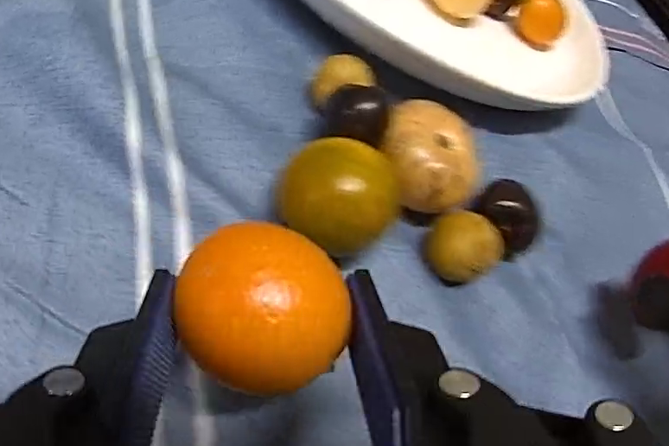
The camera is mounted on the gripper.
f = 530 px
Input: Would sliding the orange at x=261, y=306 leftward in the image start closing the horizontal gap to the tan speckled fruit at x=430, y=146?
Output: no
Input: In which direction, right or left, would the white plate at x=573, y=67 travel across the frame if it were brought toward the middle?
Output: left
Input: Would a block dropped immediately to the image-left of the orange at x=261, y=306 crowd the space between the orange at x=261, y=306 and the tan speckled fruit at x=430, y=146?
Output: no
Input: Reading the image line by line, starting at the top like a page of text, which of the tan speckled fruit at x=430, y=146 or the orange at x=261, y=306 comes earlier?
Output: the tan speckled fruit
